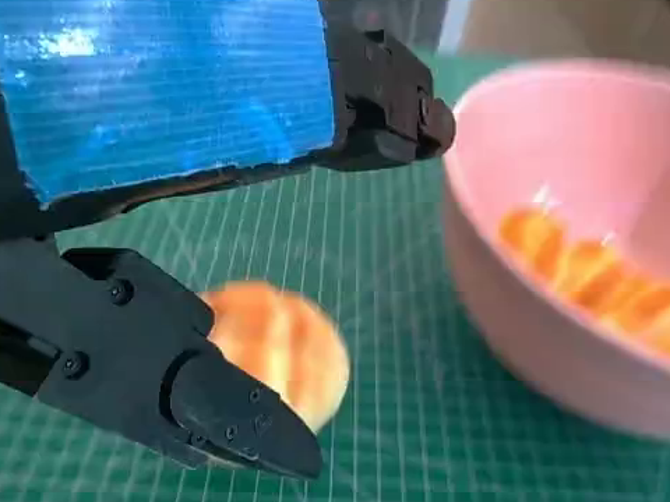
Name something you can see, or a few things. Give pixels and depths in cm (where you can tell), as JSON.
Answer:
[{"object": "bowl", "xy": [563, 359], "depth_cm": 17.7}, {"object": "bun", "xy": [285, 346]}]

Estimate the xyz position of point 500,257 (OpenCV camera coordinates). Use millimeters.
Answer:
(54, 2, 177)

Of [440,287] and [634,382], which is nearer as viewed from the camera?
[634,382]

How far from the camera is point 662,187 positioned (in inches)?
11.54

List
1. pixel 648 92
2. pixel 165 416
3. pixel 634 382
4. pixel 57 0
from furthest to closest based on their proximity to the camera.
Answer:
1. pixel 648 92
2. pixel 634 382
3. pixel 165 416
4. pixel 57 0

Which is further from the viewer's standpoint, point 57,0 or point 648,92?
point 648,92

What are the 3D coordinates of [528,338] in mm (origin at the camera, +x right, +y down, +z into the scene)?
(66, 30, 185)

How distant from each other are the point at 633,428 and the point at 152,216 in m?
0.25

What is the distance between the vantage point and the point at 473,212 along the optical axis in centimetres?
18.7

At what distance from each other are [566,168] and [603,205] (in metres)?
0.03

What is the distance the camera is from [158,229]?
0.975 feet

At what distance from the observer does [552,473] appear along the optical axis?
22.1 cm

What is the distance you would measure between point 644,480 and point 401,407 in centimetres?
10.3

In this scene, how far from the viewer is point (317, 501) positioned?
0.677 feet

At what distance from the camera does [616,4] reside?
2.32m

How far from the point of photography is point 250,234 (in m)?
0.30

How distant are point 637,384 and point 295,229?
190 mm

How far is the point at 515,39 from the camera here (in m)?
2.01
